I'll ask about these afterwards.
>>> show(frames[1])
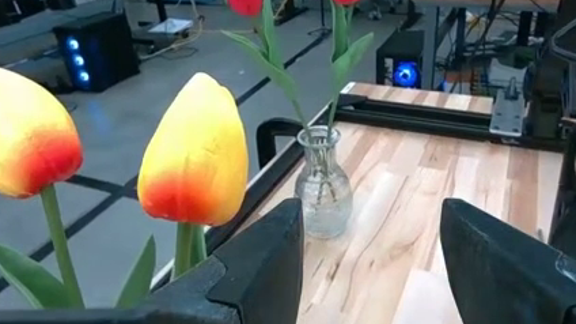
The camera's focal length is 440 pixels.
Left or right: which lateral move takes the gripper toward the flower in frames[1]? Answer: Left
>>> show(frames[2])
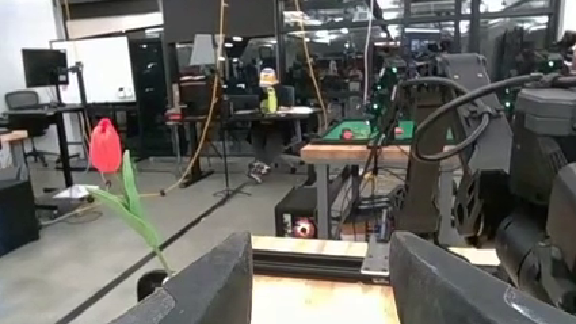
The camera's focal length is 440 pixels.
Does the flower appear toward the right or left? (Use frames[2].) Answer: Left
